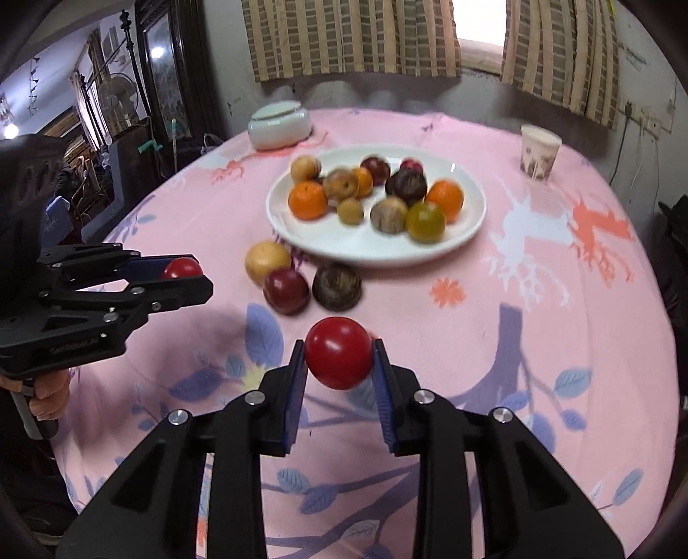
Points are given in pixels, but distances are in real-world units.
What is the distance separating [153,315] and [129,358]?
0.192 ft

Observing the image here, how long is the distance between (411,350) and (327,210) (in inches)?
7.52

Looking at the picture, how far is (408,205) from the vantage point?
0.269 meters

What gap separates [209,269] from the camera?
10.93 inches

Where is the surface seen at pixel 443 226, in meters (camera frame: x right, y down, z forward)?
(0.097, -0.051, 0.234)

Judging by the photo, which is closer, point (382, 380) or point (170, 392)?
point (382, 380)

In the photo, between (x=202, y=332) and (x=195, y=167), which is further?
(x=195, y=167)

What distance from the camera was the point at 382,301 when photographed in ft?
0.739

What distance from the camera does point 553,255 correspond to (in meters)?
0.225

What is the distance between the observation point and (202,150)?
1031mm

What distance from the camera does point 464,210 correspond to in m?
0.275

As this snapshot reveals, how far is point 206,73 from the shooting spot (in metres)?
0.972

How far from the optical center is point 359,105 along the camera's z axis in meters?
0.980

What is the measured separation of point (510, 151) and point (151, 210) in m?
0.695

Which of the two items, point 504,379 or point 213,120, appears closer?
point 504,379

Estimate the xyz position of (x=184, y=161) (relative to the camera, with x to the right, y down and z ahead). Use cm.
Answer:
(-99.1, -75.8, 134.4)

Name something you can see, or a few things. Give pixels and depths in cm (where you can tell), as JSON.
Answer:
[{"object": "red fruit", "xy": [339, 353], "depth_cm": 10.7}, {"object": "plate", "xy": [366, 250]}]

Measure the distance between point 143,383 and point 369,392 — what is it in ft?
0.686
